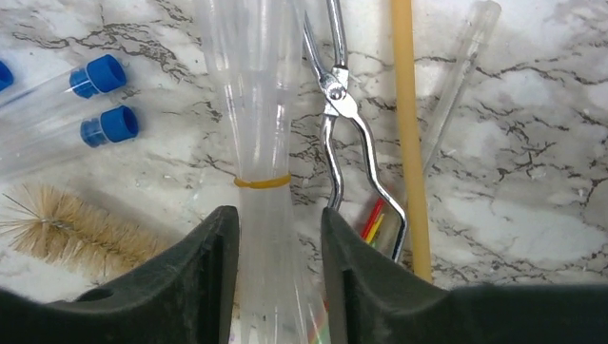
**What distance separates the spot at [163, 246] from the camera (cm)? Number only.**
17.7

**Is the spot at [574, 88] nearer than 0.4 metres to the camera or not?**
yes

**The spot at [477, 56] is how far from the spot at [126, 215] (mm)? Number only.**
157

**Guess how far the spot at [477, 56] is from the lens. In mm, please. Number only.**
162

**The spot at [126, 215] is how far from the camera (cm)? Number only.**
17.3

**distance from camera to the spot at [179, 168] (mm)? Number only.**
169

